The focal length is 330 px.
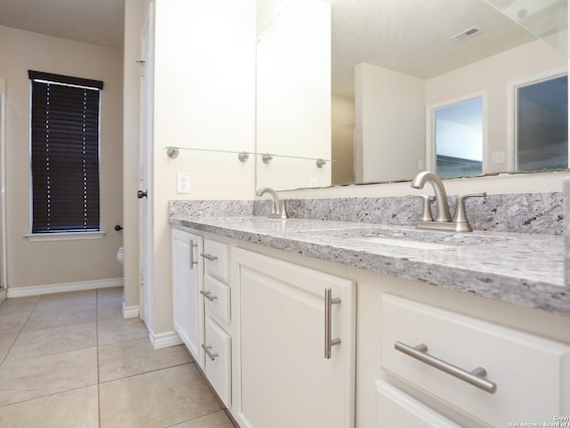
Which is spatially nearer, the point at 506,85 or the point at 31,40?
the point at 506,85

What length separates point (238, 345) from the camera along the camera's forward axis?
1.07 metres

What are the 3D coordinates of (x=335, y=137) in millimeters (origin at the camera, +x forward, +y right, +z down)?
(1679, 252, -384)

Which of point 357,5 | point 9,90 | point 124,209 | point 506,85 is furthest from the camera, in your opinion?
point 9,90

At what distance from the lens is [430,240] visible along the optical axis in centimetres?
103

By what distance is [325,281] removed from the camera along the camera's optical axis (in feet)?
2.26

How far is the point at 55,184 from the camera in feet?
10.6

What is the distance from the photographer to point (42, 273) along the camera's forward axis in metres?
3.15

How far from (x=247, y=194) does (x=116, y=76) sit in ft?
7.85

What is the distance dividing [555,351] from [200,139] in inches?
74.9

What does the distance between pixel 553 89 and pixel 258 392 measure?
1.16 m

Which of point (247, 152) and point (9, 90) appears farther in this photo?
point (9, 90)

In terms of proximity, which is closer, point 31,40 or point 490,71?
point 490,71

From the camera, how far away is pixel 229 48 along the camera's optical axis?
208 cm

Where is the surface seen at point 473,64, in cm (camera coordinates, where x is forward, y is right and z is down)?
(109, 60, -48)

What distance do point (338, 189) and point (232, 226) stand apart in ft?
2.15

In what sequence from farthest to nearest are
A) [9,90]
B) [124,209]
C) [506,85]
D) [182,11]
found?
[9,90], [124,209], [182,11], [506,85]

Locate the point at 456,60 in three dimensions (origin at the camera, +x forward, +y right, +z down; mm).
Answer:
(1139, 573, -513)

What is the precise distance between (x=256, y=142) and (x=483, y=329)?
1.90 m

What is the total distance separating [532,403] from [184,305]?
1568 millimetres

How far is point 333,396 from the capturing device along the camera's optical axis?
675mm

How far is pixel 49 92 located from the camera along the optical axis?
10.4ft

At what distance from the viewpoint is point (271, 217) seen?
1.88m
